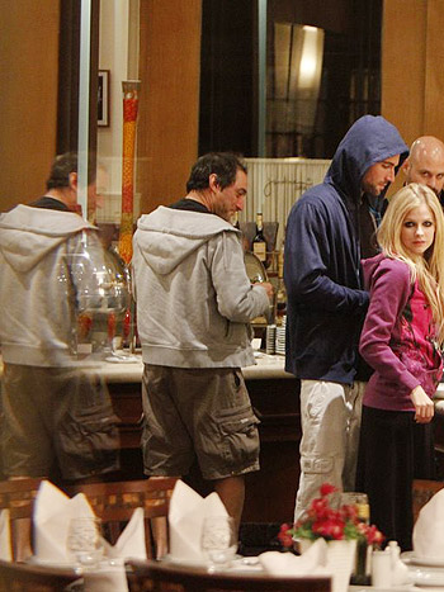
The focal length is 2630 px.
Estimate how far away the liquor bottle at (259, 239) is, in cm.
1297.5
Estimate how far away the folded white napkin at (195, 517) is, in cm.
576.0
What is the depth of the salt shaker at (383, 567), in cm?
533.5
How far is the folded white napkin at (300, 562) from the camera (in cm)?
512.0
